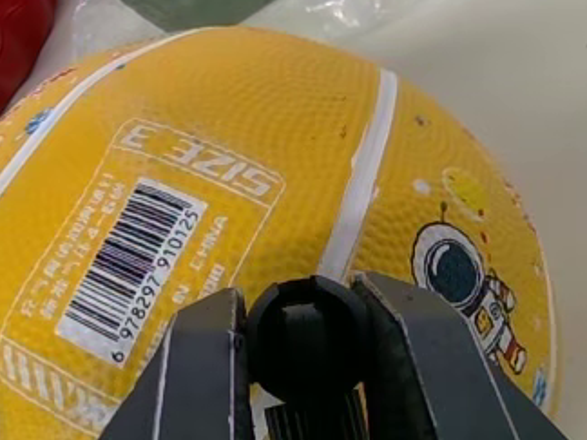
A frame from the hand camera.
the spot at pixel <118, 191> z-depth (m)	0.130
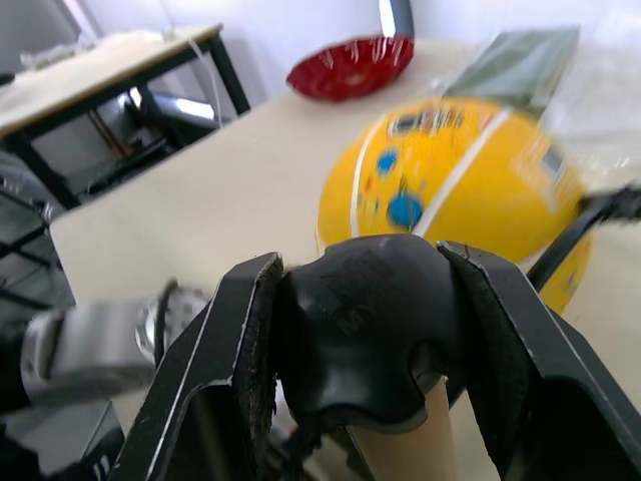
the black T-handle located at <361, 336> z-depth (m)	0.070
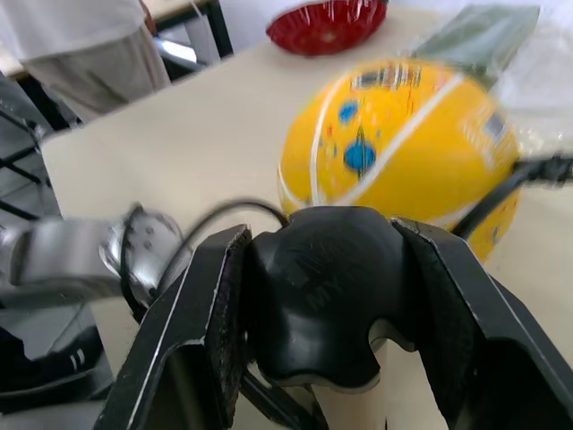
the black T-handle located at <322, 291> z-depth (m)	0.070
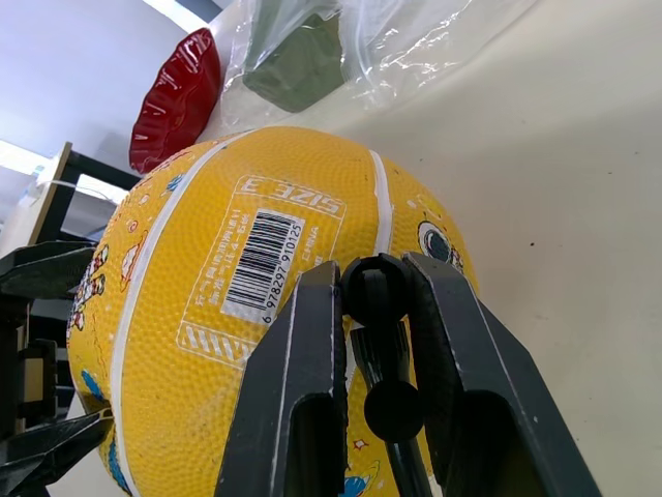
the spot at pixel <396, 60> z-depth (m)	0.315
